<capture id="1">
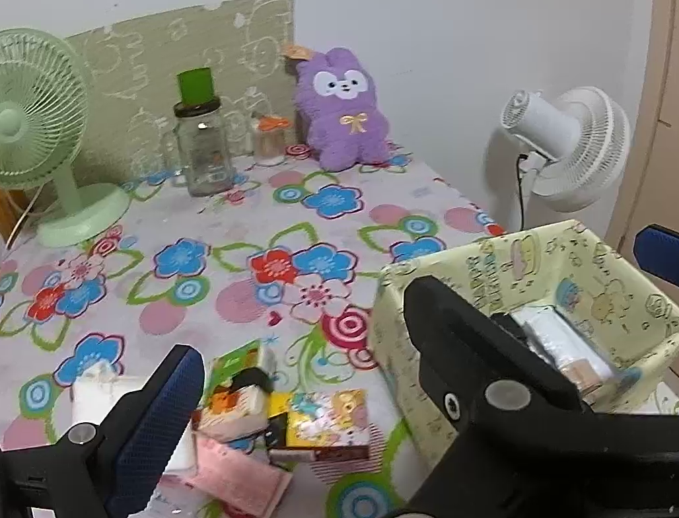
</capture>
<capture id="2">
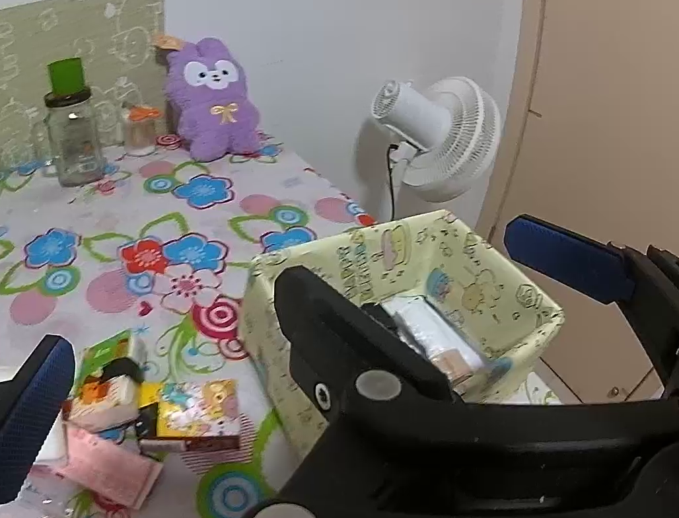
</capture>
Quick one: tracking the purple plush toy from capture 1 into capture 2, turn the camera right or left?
left
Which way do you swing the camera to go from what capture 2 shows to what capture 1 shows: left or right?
left
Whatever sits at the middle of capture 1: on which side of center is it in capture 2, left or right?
left
